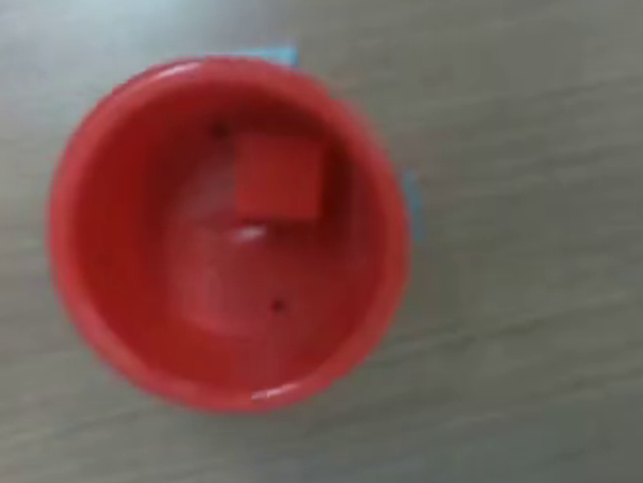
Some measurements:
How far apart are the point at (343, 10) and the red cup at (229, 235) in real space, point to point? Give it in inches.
3.1 in.

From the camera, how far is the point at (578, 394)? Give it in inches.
15.4 in.

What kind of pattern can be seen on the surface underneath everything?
It has faint streaks that look like wood grain.

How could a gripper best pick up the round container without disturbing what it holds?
Pinch its rim or wall gently and keep it upright while lifting.

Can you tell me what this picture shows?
A slightly blurry view from above shows a round red cup with a red block inside, standing on a grayish-brown surface with bits of light blue peeking out from behind the cup.

